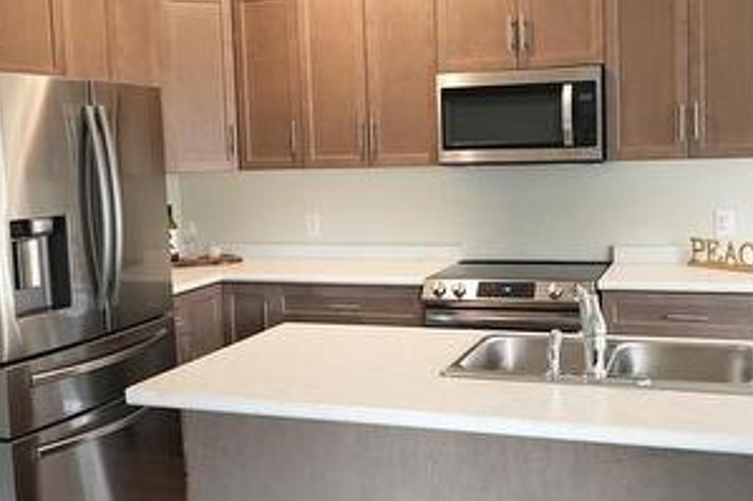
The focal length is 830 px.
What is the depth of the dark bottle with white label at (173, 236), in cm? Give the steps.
Edge pixels: (171, 203), (174, 262)
Physical size ≈ 32.2 cm
Size in pixels = √((174 − 171)² + (262 − 203)²) = 59 px
Depth = focal length × physical size ÷ size in pixels = 830 × 32.2 ÷ 59 = 453.0 cm
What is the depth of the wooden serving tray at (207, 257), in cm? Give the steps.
Edge pixels: (171, 260), (242, 257)
Physical size ≈ 36.6 cm
Size in pixels = √((242 − 171)² + (260 − 257)²) = 71 px
Depth = focal length × physical size ÷ size in pixels = 830 × 36.6 ÷ 71 = 427.9 cm
